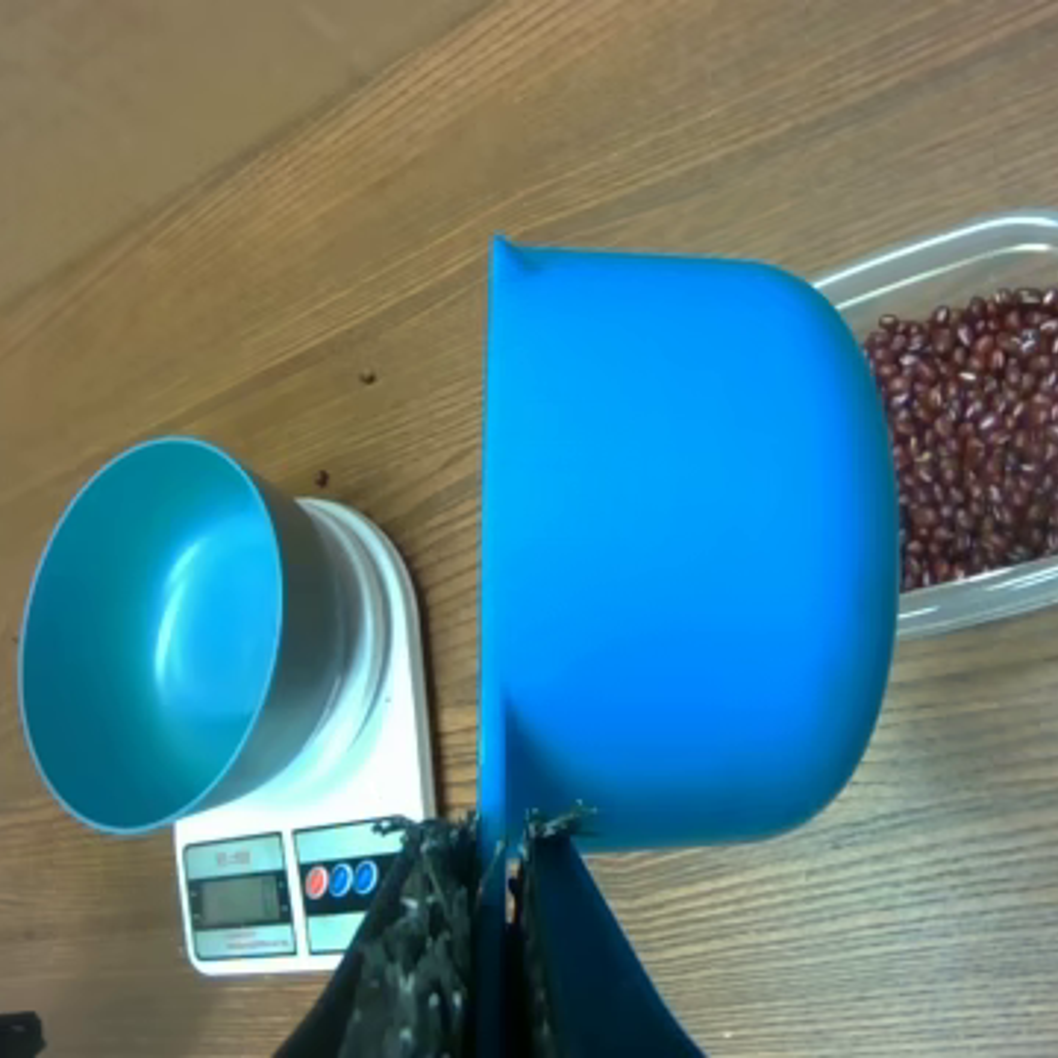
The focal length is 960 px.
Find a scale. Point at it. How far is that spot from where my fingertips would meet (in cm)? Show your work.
Where the fingertips would meet: pixel (512, 875), depth: about 9.5 cm
Scale: pixel (283, 853), depth: about 43.9 cm
Forward = object depth - fingertip depth = 43.9 - 9.5 = 34.4 cm
Right of the fingertips: about -10.6 cm
Down from the fingertips: about 11.7 cm
Distance = sqrt(forward^2 + right^2 + down^2) = sqrt(34.4^2 + (-10.6)^2 + 11.7^2) = 37.8 cm
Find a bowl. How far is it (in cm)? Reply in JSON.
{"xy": [1035, 248], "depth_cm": 28.6}
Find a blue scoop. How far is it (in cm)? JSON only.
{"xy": [689, 471], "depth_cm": 9.3}
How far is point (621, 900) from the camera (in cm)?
37.4
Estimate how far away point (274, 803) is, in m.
0.44
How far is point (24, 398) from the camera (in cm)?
67.2
